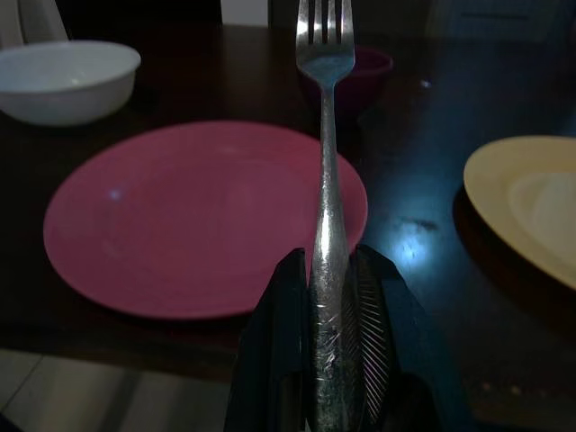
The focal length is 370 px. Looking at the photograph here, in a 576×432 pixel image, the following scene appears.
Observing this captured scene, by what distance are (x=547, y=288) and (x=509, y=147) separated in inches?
5.76

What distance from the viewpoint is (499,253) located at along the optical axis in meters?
0.230

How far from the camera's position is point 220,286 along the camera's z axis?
0.199m

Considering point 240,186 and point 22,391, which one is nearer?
point 240,186

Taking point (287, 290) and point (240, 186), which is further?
point (240, 186)

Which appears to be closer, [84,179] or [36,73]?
[84,179]

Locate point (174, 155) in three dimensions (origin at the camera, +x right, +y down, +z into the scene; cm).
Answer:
(-9.4, -4.7, 29.7)

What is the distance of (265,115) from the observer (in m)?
0.388

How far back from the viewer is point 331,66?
15.5cm

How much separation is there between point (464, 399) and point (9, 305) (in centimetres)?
22.4

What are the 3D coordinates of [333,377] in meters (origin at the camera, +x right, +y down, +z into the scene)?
(0.009, 0.035, 0.076)

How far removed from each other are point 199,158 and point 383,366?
260 mm

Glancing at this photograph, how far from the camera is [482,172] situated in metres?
0.278

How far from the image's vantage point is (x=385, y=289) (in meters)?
0.081

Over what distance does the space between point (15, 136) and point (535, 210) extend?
459mm

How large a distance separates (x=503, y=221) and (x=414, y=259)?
6.6 centimetres

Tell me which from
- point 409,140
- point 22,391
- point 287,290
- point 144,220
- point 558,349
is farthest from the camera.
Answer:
point 22,391

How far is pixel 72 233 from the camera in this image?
218 millimetres

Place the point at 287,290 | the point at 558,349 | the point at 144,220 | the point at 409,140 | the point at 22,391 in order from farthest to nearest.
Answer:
the point at 22,391, the point at 409,140, the point at 144,220, the point at 558,349, the point at 287,290

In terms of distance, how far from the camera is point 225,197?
0.877ft

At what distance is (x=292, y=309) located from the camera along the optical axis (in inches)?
3.08

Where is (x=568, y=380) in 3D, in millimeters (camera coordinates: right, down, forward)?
(129, 78, 167)

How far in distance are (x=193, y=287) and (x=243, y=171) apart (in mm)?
119
